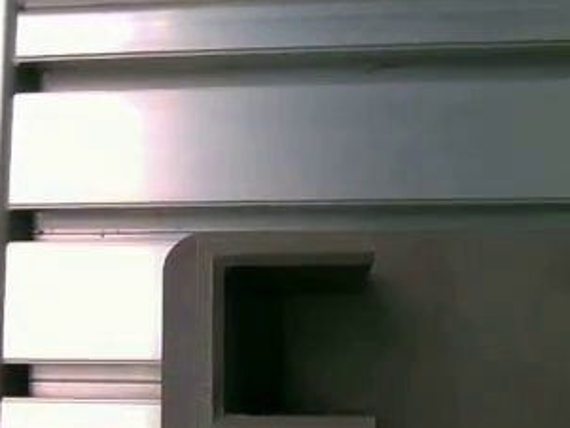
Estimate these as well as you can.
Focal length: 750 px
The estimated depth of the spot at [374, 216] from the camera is 7.2 inches.
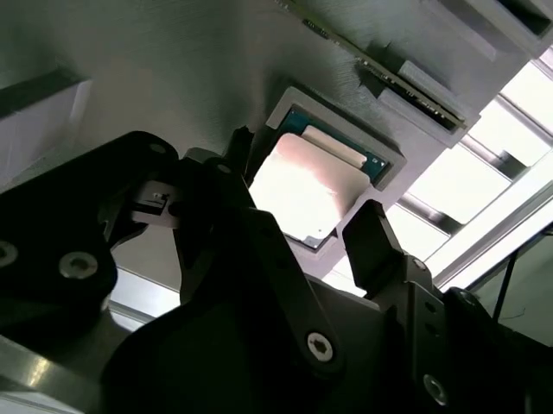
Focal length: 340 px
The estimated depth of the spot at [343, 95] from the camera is 5.4 inches.
